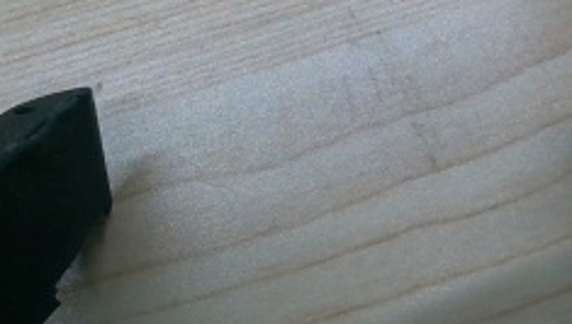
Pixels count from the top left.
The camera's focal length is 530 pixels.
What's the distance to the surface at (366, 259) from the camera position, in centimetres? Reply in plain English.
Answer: Seen from the camera, the surface at (366, 259) lies at a depth of 9.5 centimetres.
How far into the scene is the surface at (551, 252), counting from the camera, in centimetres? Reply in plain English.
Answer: From the lens, the surface at (551, 252) is about 9.3 centimetres away.
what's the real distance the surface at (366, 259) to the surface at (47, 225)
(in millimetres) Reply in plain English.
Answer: The direct distance between the surface at (366, 259) and the surface at (47, 225) works out to 52 millimetres.
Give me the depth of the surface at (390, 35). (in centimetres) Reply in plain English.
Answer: The camera sees the surface at (390, 35) at a depth of 10.7 centimetres.
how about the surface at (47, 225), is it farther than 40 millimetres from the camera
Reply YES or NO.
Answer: YES
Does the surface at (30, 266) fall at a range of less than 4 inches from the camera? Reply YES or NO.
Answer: YES
